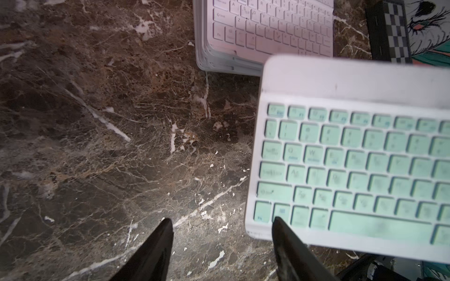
With depth held fixed, what translation aligns the gripper with the green keypad located at column 352, row 135 in centimetres? right by 10.7 centimeters, up by 3.1 centimeters
With depth held fixed, what translation aligns the gripper with the mint-green keypad located at column 330, row 135 in centimetres? right by 9.0 centimeters, up by 3.0 centimeters
How much approach distance remains between the fingertips and the mint-green keypad located at column 330, row 135 in centimetres? roughly 5.4 centimeters
I want to know how far the green keypad located at column 352, row 135 is from the camera. [centimetres] roughly 12.9 centimeters
